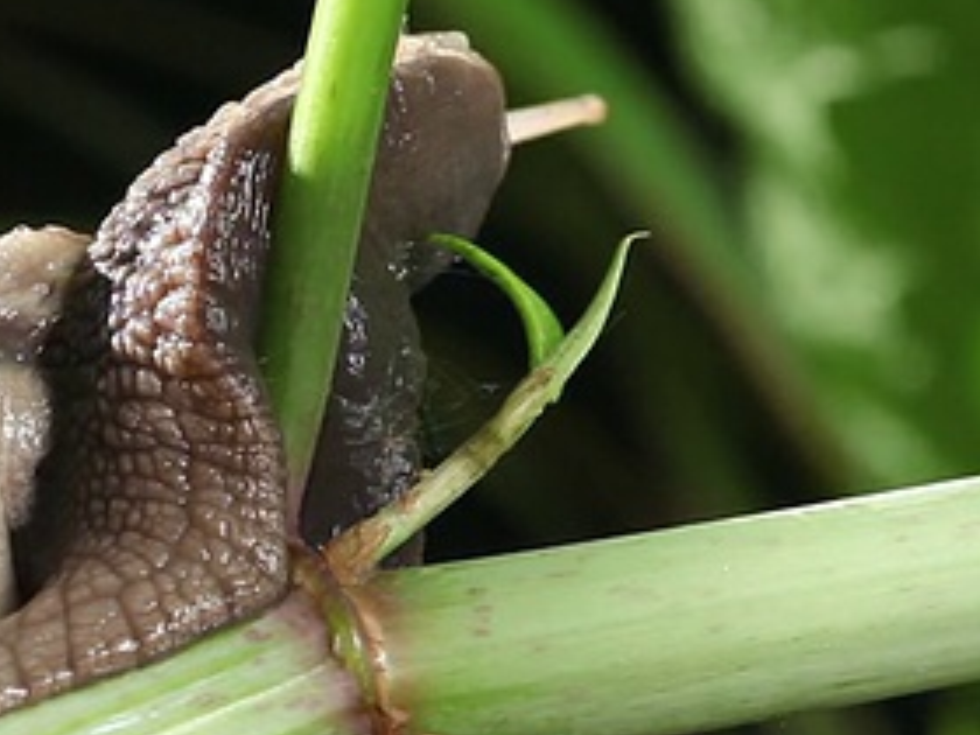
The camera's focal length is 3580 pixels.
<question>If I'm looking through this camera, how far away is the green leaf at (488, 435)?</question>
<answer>164 millimeters</answer>
